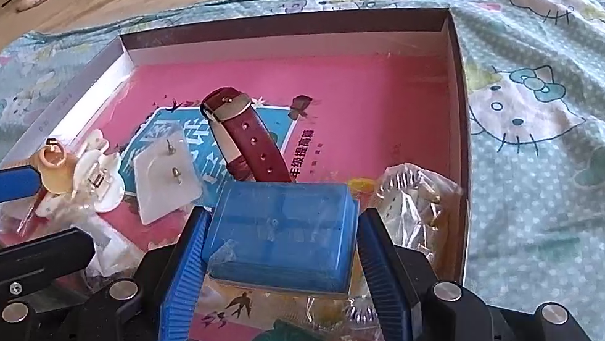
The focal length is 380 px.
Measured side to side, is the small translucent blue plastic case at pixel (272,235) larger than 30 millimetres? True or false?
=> True
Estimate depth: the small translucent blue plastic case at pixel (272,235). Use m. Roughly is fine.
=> 0.10 metres from the camera.
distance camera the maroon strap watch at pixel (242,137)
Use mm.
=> Depth: 145 millimetres.
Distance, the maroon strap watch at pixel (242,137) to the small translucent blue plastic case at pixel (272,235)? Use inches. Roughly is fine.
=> About 2 inches apart.
